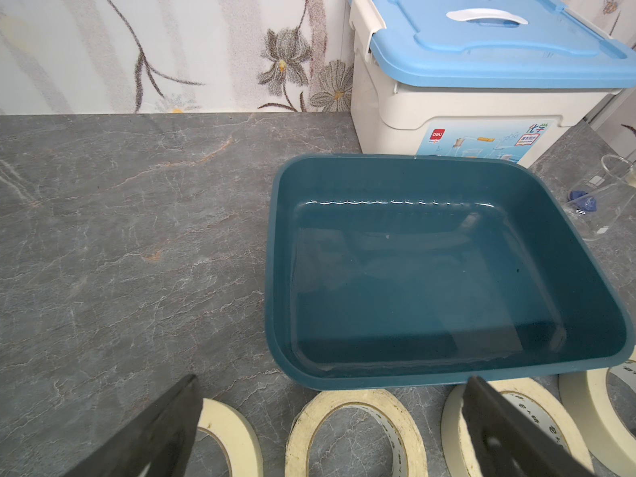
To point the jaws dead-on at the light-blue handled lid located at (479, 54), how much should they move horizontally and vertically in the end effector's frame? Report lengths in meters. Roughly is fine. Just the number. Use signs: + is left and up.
-0.16, +0.12

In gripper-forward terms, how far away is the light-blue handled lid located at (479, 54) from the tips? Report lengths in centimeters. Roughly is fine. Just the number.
27

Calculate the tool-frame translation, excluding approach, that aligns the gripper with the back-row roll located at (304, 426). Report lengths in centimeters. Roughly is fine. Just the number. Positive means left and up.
+2, -14

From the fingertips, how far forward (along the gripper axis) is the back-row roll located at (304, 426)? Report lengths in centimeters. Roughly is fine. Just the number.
7

